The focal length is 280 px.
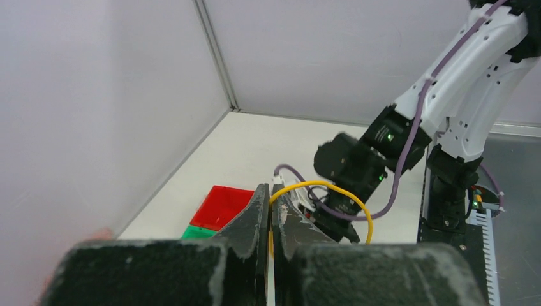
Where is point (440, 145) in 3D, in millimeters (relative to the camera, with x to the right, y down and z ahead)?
(331, -17, 547)

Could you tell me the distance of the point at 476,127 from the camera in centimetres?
47.6

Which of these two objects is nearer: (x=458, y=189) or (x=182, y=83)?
(x=458, y=189)

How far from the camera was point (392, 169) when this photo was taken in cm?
39.5

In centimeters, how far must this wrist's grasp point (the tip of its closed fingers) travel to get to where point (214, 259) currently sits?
11.7

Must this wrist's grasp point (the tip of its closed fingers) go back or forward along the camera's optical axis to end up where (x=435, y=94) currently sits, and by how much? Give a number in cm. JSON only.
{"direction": "forward", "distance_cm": 22.6}

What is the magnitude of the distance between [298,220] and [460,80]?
1.279 feet

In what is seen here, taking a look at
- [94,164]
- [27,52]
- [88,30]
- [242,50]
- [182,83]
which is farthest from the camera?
[242,50]

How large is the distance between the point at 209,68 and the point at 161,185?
0.447 m

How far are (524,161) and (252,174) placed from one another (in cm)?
69.1

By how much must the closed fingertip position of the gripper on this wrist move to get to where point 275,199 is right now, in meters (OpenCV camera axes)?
(0.002, 0.001, -0.034)

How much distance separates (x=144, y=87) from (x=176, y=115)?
145mm

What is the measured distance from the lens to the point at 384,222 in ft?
2.027

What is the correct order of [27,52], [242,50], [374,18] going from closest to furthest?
[27,52]
[374,18]
[242,50]

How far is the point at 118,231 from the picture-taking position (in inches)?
29.64

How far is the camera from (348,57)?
829mm

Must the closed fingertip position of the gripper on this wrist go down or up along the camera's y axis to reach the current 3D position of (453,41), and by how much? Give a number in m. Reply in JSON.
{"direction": "up", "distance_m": 0.177}

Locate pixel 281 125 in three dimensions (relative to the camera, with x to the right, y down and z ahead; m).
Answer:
(0.021, -0.098, 0.959)

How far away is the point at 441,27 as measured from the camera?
68.0cm

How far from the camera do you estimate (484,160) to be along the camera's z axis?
689 mm

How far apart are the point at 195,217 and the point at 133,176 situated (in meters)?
0.279

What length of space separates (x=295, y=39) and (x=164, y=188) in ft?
2.011

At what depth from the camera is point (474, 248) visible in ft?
1.761

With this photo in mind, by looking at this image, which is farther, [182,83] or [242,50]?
[242,50]

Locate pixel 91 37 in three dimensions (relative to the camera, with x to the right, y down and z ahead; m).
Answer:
(-0.422, -0.268, 0.628)

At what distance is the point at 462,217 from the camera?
58.0 cm
